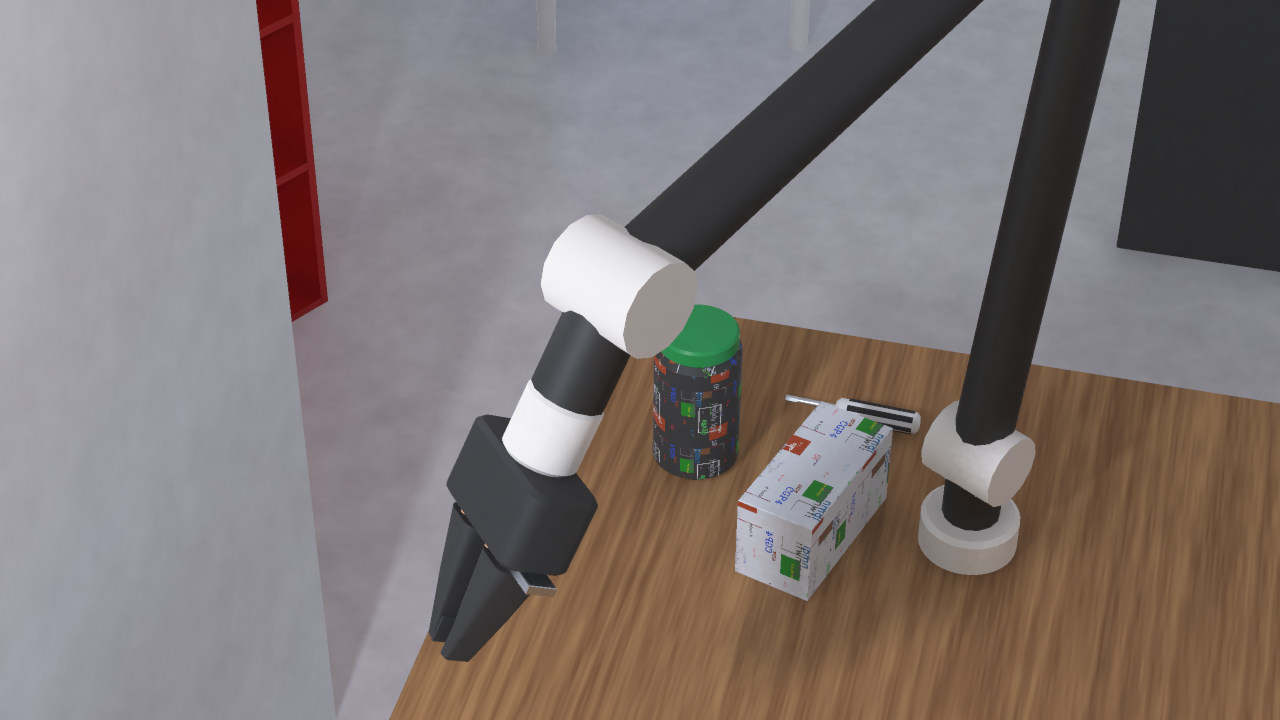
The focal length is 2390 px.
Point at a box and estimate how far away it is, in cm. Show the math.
Location: (812, 500)
Opposite edges: (752, 577), (872, 420)
Apparent size = √((872 − 752)² + (577 − 420)²) = 198 px
Physical size ≈ 15.5 cm
Distance from the camera = focal length × physical size ÷ apparent size = 2390 × 15.5 ÷ 198 = 187.1 cm
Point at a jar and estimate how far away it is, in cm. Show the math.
Location: (699, 397)
Opposite edges: (693, 479), (700, 305)
Apparent size = √((700 − 693)² + (479 − 305)²) = 174 px
Physical size ≈ 14.1 cm
Distance from the camera = focal length × physical size ÷ apparent size = 2390 × 14.1 ÷ 174 = 193.7 cm
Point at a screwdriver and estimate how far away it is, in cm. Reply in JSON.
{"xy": [873, 412], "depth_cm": 194.0}
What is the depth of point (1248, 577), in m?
1.820
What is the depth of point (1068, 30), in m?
1.580
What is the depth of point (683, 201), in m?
1.303
